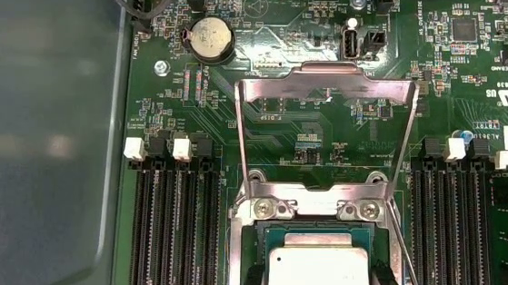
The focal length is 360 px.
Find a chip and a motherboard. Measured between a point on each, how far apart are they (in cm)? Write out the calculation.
Chip: pixel (463, 26), depth: about 17.5 cm
Motherboard: pixel (489, 206), depth: about 15.6 cm
Difference across the image: about 8.4 cm
Depth difference = 17.5 - 15.6 = 1.9 cm
Total distance = sqrt(difference across the image^2 + depth difference^2) = sqrt(8.4^2 + 1.9^2) = 8.6 cm
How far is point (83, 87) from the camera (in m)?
0.14
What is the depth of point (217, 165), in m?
0.17
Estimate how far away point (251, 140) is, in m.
0.17
